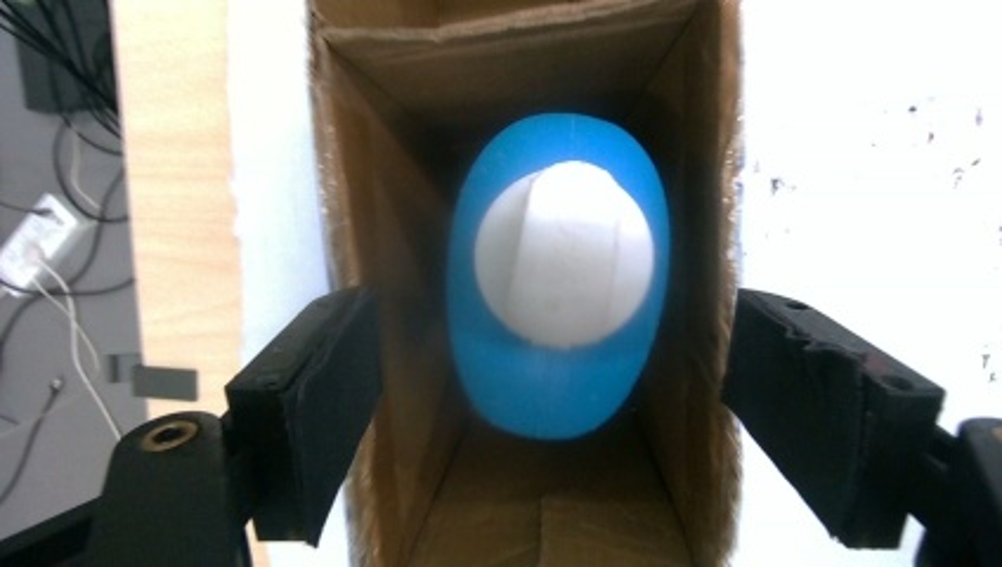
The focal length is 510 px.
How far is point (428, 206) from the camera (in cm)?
20.4
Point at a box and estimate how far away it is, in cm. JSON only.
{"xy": [436, 69], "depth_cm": 14.5}
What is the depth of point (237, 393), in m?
0.07
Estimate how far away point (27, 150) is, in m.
1.03
